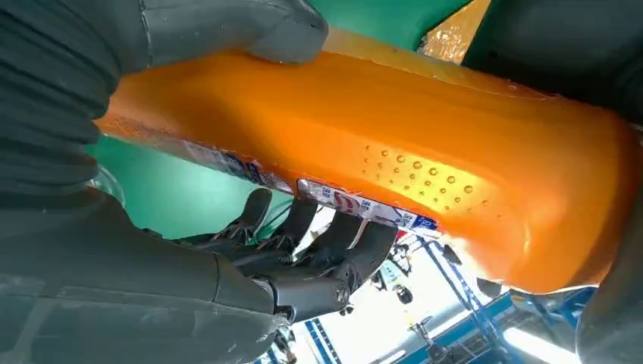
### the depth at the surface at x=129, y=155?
31.2 centimeters.

